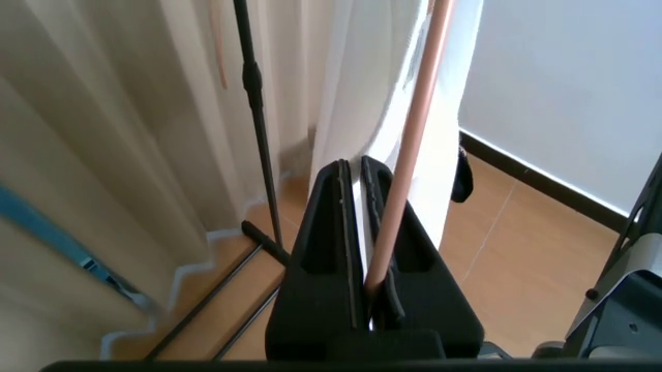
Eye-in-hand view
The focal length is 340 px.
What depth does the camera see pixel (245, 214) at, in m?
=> Roughly 1.32 m.
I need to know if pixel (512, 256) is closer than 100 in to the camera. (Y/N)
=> Y
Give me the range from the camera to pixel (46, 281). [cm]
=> Its depth is about 74 cm.
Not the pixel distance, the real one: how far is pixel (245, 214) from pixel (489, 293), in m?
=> I get 0.93 m.
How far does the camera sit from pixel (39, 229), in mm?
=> I'd say 658 mm.
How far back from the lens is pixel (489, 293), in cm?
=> Pixel (489, 293) sits about 113 cm away.
